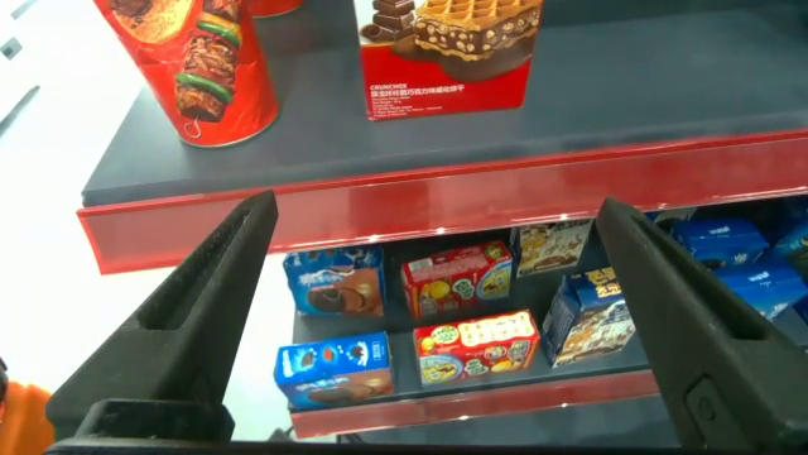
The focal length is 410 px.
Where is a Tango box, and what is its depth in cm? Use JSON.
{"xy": [477, 346], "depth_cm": 49.2}
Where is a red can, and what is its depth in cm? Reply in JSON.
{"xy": [190, 38], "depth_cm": 20.8}
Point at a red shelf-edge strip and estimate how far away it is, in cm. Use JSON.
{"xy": [433, 201], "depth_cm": 23.7}
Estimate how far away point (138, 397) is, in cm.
6.7
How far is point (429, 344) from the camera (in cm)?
49.4
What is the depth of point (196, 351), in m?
0.08
